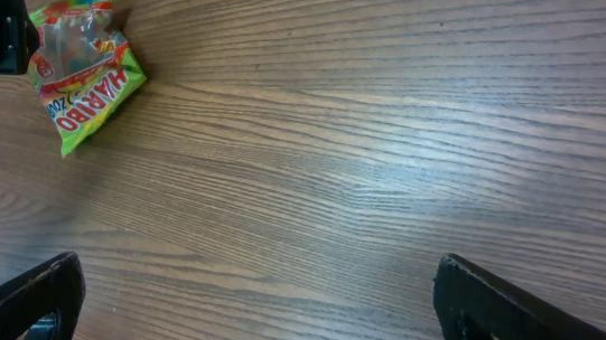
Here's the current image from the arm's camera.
sideways offset the bag seen at (x=81, y=63) vs gripper
Measure in m. Roughly is fine.
left: 0.19 metres
Depth estimate for the bag seen at (x=81, y=63), please. Measure in m. Roughly is fine.
around 0.39 metres
